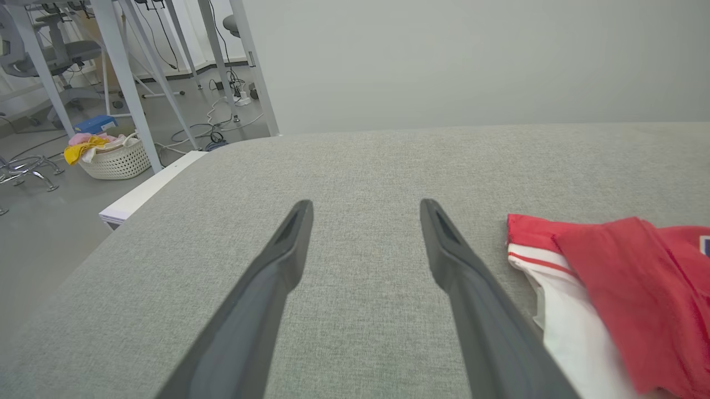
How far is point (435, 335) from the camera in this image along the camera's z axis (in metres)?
0.173

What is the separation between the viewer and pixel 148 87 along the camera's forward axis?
7.718 ft

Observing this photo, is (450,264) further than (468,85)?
No

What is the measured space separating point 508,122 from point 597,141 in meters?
0.319

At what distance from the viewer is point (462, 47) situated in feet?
1.814

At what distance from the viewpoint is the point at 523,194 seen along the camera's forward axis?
0.857 ft

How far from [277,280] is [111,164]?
4.757ft

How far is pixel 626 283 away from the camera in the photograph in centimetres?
16.1

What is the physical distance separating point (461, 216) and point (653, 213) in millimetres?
166

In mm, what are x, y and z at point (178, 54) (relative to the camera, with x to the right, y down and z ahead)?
(-1472, -1148, 2217)

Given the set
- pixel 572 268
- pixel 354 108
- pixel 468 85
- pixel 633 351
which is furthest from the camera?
pixel 354 108

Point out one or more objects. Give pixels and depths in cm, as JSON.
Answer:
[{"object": "white laundry basket", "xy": [111, 158], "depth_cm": 109.3}]

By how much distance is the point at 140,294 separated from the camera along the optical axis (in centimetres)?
22.8

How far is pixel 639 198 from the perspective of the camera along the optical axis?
9.43 inches

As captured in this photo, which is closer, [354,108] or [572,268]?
[572,268]

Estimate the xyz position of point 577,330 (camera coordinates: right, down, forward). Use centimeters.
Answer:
(14.0, 8.8, 16.3)

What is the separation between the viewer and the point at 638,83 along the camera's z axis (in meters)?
0.537

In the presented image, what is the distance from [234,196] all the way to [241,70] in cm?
249.2
